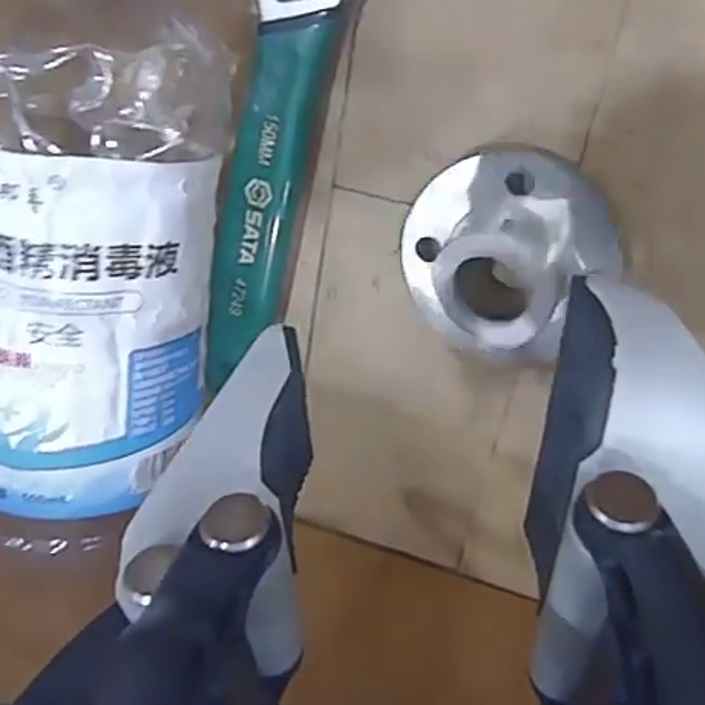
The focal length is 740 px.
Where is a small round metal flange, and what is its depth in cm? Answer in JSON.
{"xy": [497, 272], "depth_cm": 18.6}
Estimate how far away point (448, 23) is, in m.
0.17
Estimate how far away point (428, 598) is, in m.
0.22
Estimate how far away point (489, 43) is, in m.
0.17
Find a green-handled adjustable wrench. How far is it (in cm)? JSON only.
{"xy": [295, 69], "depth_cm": 17.8}
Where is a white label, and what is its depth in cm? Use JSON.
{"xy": [68, 206], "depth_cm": 14.8}
